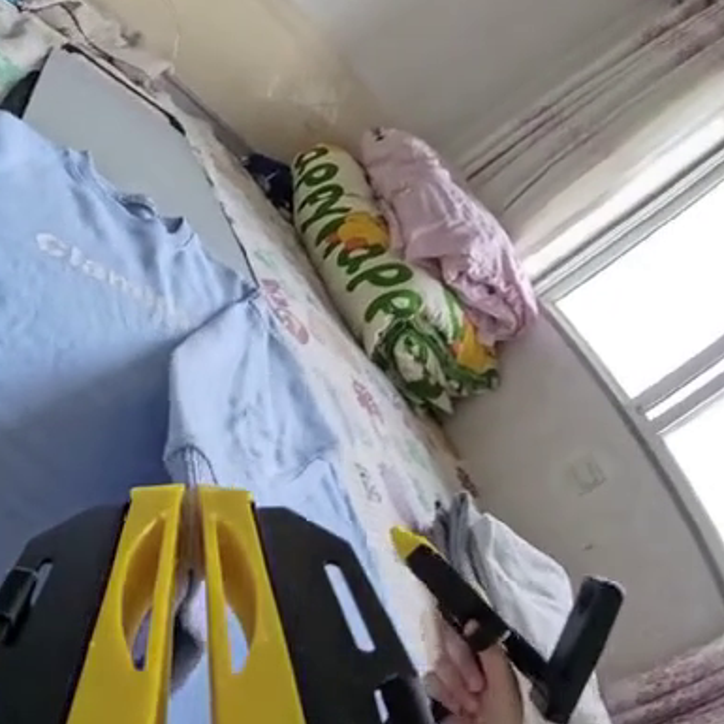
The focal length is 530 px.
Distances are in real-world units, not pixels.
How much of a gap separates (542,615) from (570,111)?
95.61 inches

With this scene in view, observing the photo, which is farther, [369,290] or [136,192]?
[369,290]

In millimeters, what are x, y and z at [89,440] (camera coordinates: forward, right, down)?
(353, -200, 54)

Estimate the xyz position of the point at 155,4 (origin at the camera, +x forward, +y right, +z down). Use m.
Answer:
(1.905, -0.723, -1.558)

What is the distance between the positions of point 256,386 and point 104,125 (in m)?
0.713

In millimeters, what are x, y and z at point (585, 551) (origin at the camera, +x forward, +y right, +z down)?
(1663, 773, 575)

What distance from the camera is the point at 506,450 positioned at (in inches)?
77.85

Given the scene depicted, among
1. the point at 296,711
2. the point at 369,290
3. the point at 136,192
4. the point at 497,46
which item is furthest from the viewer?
the point at 497,46

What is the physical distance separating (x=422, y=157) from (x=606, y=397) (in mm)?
1101

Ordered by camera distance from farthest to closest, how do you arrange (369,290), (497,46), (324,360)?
(497,46)
(369,290)
(324,360)

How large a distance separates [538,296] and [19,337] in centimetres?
220.1

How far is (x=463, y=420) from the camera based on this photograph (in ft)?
6.870

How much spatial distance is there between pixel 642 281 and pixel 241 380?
87.37 inches

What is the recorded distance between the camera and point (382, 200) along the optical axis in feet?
6.618

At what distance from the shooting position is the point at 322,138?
2.596 m

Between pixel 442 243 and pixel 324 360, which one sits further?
pixel 442 243

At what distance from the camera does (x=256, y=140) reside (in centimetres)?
246.2

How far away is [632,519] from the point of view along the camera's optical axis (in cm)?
164.3

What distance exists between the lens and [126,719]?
56 millimetres

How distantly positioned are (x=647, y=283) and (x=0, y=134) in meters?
2.450

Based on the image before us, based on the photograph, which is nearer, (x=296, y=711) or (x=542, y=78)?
(x=296, y=711)

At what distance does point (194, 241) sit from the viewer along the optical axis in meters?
0.846

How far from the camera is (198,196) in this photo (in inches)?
44.73
